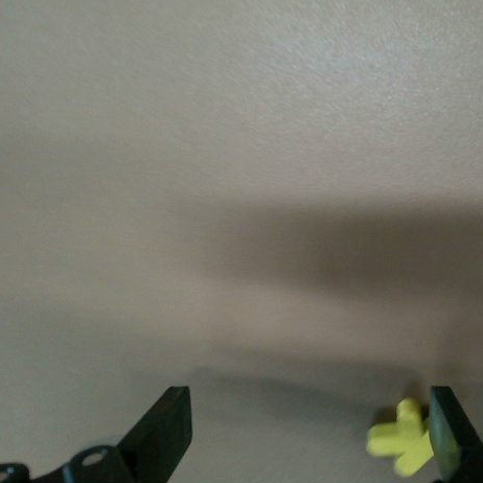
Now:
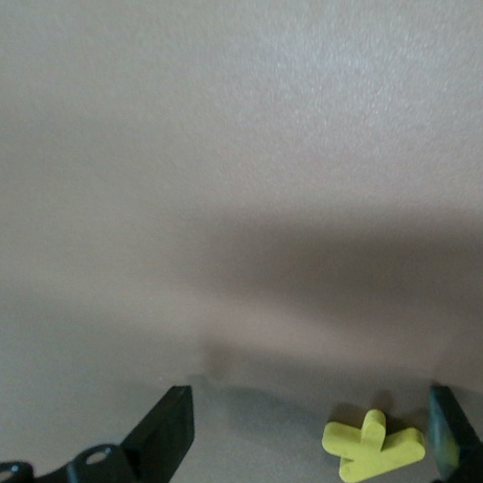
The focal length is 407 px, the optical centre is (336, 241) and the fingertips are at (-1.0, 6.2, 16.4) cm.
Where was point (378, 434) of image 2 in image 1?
[412, 422]
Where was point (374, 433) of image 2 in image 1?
[409, 422]
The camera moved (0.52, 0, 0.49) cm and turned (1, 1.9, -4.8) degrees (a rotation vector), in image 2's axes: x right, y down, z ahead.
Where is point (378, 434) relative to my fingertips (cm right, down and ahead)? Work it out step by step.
In image 1: (412, 422)
Lens distortion: small
Corrected for the turn = (412, 422) rotated by (-1, -1.9, 4.8) degrees = (383, 435)
Shift in x = 383 - 378 = 5 px, too small to triangulate
Depth by eye ~ 14.5 cm
Right of the camera = (x - centre x) * depth / focal length = (378 - 336) * 14.5 / 407 = 1.5 cm
Down from the camera = (y - centre y) * depth / focal length = (434 - 241) * 14.5 / 407 = 6.9 cm
From the fingertips = (right, down, depth) - fingertips = (1.5, 6.9, 14.5) - (-1.0, 6.2, 16.4) = (2.5, 0.7, -1.9) cm
Between the fingers? maybe
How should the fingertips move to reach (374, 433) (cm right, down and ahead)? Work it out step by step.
In image 1: (409, 422)
Lens distortion: small
Corrected for the turn = (409, 422) rotated by (-1, -1.9, 4.8) degrees = (380, 435)
Shift in x = 380 - 374 = 6 px, too small to triangulate
Depth by eye ~ 14.5 cm
Right of the camera = (x - centre x) * depth / focal length = (374 - 336) * 14.5 / 407 = 1.4 cm
Down from the camera = (y - centre y) * depth / focal length = (433 - 241) * 14.5 / 407 = 6.8 cm
From the fingertips = (right, down, depth) - fingertips = (1.4, 6.8, 14.5) - (-1.0, 6.2, 16.4) = (2.4, 0.6, -1.9) cm
Between the fingers? maybe
